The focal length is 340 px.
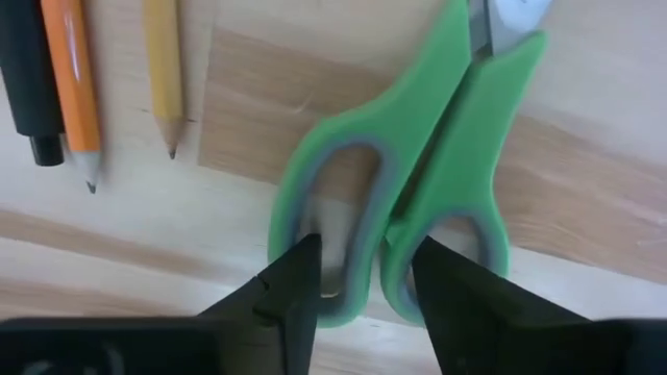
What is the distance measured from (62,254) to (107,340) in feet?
0.28

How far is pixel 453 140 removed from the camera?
3.01 inches

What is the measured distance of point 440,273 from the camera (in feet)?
0.27

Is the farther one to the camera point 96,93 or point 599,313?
point 599,313

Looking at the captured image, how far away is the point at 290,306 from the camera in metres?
0.06

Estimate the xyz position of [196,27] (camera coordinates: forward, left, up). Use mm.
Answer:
(71, 29, 34)

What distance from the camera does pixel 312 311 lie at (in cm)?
8.7

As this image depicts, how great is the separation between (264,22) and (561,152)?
79 millimetres

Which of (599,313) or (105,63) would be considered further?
(599,313)

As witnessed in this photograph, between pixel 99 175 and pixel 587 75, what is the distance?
122mm

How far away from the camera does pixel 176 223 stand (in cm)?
9.4

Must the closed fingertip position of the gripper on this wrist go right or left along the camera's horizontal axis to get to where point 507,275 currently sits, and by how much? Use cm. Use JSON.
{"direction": "right", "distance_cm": 4.1}

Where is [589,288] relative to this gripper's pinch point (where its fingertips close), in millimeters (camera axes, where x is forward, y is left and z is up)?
(0, -73, -14)

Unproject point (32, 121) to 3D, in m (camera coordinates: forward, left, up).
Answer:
(0.077, 0.069, 0.016)

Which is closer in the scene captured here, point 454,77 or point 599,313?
point 454,77

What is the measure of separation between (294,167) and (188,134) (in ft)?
0.09

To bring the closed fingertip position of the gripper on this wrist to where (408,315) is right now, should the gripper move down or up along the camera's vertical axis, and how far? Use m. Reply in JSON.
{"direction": "down", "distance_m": 0.019}

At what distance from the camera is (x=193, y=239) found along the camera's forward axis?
0.10 m

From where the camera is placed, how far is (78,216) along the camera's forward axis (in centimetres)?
9.2

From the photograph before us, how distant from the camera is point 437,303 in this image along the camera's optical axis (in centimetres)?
8.5

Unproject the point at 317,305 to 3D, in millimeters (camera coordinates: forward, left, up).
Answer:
(94, 5, -32)

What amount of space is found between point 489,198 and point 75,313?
0.13m

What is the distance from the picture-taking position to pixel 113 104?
0.256ft

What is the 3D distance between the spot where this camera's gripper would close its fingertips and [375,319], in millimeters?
25
